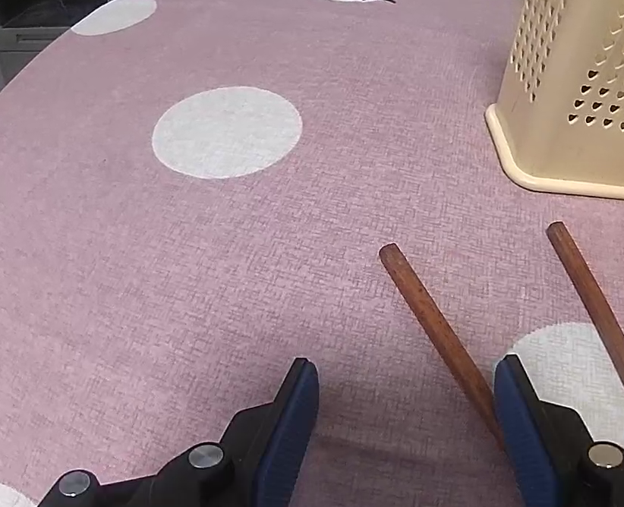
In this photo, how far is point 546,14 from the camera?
0.14 metres

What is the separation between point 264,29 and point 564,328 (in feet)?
0.81

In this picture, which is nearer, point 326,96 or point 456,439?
point 456,439

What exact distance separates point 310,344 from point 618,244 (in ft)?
0.43

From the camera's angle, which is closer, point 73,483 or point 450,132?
point 73,483

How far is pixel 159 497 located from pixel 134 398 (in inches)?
2.50

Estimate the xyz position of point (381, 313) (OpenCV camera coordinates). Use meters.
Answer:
(0.022, 0.019, 0.145)

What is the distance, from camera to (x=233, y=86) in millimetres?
227

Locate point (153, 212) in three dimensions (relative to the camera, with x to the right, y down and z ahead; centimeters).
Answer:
(-6.2, -1.6, 17.3)

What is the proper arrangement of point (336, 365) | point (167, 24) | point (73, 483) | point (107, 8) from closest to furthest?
point (73, 483), point (336, 365), point (167, 24), point (107, 8)

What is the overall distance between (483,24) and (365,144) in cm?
18.2

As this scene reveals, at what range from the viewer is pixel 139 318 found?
5.67 inches

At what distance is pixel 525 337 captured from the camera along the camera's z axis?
13.8 centimetres

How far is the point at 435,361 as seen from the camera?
0.439 ft

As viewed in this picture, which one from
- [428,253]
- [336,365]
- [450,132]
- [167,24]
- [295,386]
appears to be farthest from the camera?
[167,24]

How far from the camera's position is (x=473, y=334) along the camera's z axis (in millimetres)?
140

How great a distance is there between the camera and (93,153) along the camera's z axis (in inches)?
7.73

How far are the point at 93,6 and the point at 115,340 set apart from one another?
74.3cm

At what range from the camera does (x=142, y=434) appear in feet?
0.40

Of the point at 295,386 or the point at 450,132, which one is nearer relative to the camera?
the point at 295,386

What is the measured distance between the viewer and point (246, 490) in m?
0.07

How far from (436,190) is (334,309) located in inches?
2.72

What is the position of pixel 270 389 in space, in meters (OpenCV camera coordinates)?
(-0.013, 0.039, 0.130)
